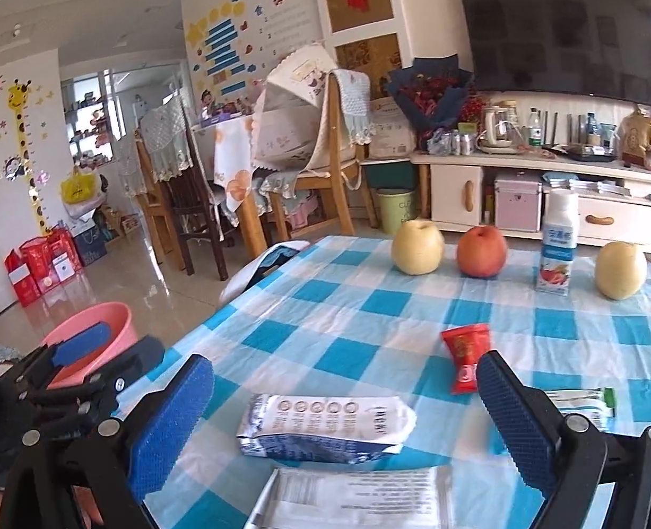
Is the blue label at 559,239 nearer the camera than the spot at pixel 180,280 is? Write 1 for yes and 0 for no.
1
Please compute the straight-line distance between the blue label at 559,239 and the spot at pixel 521,144.
My estimate is 1.26 metres.
Estimate the distance from the camera to the spot at pixel 427,289.
The spot at pixel 427,289 sits about 0.43 metres away.
camera to the spot at pixel 168,257 longer than camera to the spot at pixel 216,199? Write 1 for yes and 0 for no.
1
